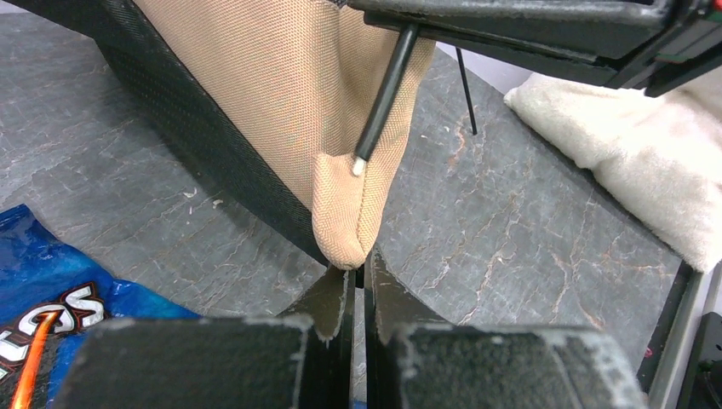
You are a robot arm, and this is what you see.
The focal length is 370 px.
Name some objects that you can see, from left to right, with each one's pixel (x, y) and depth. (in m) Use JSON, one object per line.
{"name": "blue snack bag", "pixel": [51, 292], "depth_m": 0.216}
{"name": "white fluffy blanket", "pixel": [661, 158], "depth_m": 0.429}

